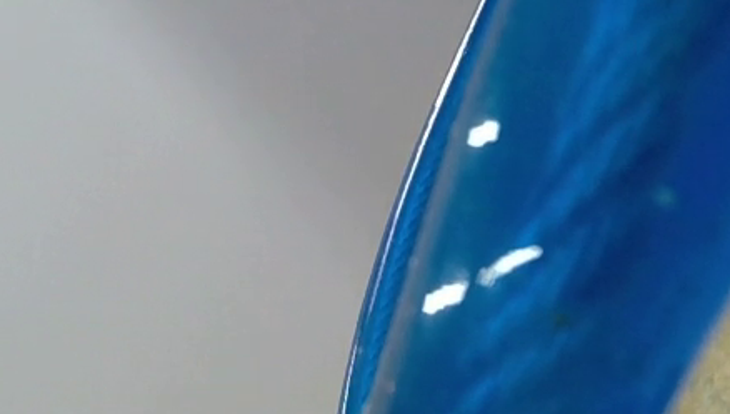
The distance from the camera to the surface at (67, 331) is 72 centimeters.
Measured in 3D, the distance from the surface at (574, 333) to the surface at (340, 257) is 69 centimeters.
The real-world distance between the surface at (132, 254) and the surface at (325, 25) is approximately 29 centimeters.
